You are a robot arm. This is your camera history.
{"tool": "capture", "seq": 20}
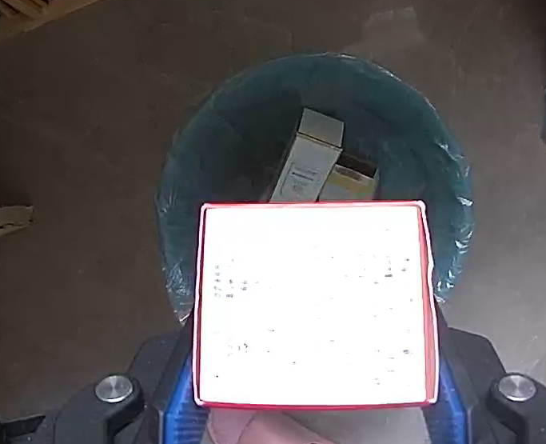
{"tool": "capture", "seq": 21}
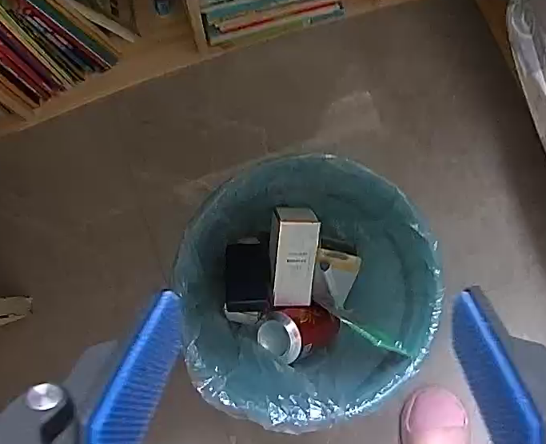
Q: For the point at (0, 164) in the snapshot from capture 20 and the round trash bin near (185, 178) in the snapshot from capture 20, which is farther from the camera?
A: The point at (0, 164) in the snapshot from capture 20.
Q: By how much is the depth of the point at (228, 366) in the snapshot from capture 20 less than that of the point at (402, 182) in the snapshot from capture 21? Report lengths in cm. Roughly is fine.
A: 63 cm.
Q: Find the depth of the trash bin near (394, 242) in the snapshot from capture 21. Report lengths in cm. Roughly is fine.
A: 49 cm.
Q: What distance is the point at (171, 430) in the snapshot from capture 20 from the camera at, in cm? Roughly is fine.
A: 8 cm.
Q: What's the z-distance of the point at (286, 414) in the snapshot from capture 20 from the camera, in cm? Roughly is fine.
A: 66 cm.
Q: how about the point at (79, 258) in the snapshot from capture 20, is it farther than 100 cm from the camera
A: No.
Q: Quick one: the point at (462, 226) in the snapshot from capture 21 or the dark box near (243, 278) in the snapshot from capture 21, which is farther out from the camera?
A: The point at (462, 226) in the snapshot from capture 21.
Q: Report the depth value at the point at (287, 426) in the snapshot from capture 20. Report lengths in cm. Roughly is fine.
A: 64 cm.
